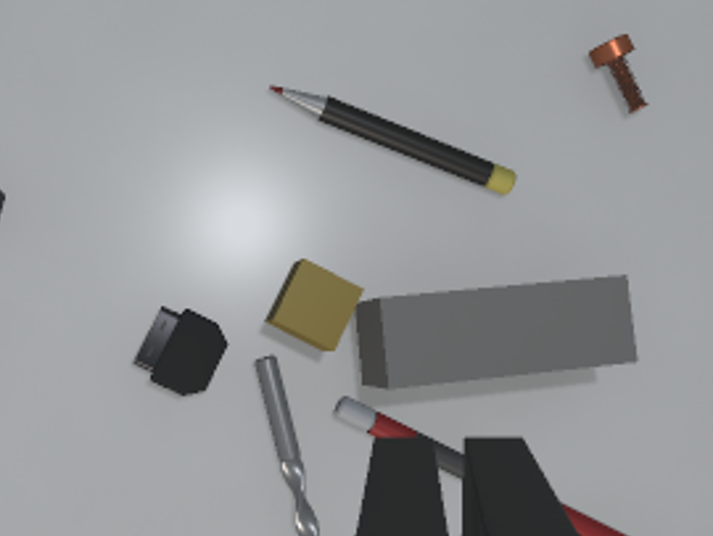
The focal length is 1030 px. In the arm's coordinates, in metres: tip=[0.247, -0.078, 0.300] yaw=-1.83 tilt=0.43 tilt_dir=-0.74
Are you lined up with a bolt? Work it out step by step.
Bolt: pixel (621, 72)
Spot straight below the gripper: (242, 402)
Gap right in the picture ≈ 0.135 m
Gap up in the picture ≈ 0.116 m
Picture right, in the arm's axes = (cos(yaw), sin(yaw)) = (cos(-1.83), sin(-1.83)) = (-0.256, -0.967)
Picture up, in the arm's axes = (-sin(yaw), cos(yaw)) = (0.967, -0.256)
Move = gap right × picture right + gap up × picture up = 0.135 × (-0.256, -0.967) + 0.116 × (0.967, -0.256) = (0.078, -0.160) m
Target = tip + move = (0.247, -0.078) + (0.078, -0.160) = (0.325, -0.238) m
Distance to move = √(0.078² + (-0.160)²) = 0.178 m
Lined up (within 0.02 m)? 0.178 ≥ 0.02, so no
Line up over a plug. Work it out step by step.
Plug: pixel (183, 352)
Spot straight below the gripper: (242, 402)
Gap right in the picture ≈ -0.020 m
Gap up in the picture ≈ 0.016 m
Picture right, in the arm's axes = (cos(yaw), sin(yaw)) = (cos(-1.83), sin(-1.83)) = (-0.256, -0.967)
Picture up, in the arm's axes = (-sin(yaw), cos(yaw)) = (0.967, -0.256)
Move = gap right × picture right + gap up × picture up = -0.020 × (-0.256, -0.967) + 0.016 × (0.967, -0.256) = (0.021, 0.015) m
Target = tip + move = (0.247, -0.078) + (0.021, 0.015) = (0.268, -0.063) m
Distance to move = √(0.021² + 0.015²) = 0.026 m
Lined up already (within 0.02 m)? 0.026 ≥ 0.02, so no
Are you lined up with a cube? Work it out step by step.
Cube: pixel (315, 304)
Spot straight below the gripper: (242, 402)
Gap right in the picture ≈ 0.022 m
Gap up in the picture ≈ 0.032 m
Picture right, in the arm's axes = (cos(yaw), sin(yaw)) = (cos(-1.83), sin(-1.83)) = (-0.256, -0.967)
Picture up, in the arm's axes = (-sin(yaw), cos(yaw)) = (0.967, -0.256)
Move = gap right × picture right + gap up × picture up = 0.022 × (-0.256, -0.967) + 0.032 × (0.967, -0.256) = (0.025, -0.029) m
Target = tip + move = (0.247, -0.078) + (0.025, -0.029) = (0.272, -0.107) m
Distance to move = √(0.025² + (-0.029)²) = 0.038 m
Lined up (within 0.02 m)? 0.038 ≥ 0.02, so no
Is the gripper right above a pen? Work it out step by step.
Pen: pixel (452, 466)
Spot straight below the gripper: (242, 402)
Gap right in the picture ≈ 0.070 m
Gap up in the picture ≈ -0.021 m
Picture right, in the arm's axes = (cos(yaw), sin(yaw)) = (cos(-1.83), sin(-1.83)) = (-0.256, -0.967)
Picture up, in the arm's axes = (-sin(yaw), cos(yaw)) = (0.967, -0.256)
Move = gap right × picture right + gap up × picture up = 0.070 × (-0.256, -0.967) + (-0.021) × (0.967, -0.256) = (-0.038, -0.062) m
Target = tip + move = (0.247, -0.078) + (-0.038, -0.062) = (0.209, -0.140) m
Distance to move = √((-0.038)² + (-0.062)²) = 0.073 m
Lined up (within 0.02 m)? 0.073 ≥ 0.02, so no
